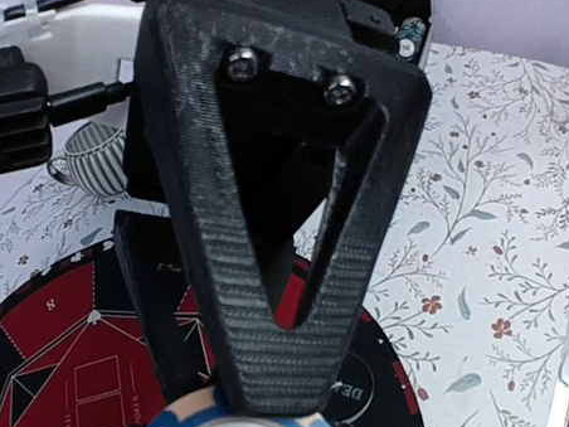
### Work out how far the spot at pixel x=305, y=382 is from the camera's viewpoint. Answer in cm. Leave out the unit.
6.8

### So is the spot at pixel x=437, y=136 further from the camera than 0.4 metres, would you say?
Yes

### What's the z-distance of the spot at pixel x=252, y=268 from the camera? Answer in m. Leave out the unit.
0.070

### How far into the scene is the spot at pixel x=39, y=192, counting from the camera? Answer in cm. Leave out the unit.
54.8

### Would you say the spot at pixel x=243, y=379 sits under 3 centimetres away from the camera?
No

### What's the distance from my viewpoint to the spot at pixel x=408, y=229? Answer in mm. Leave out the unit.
394

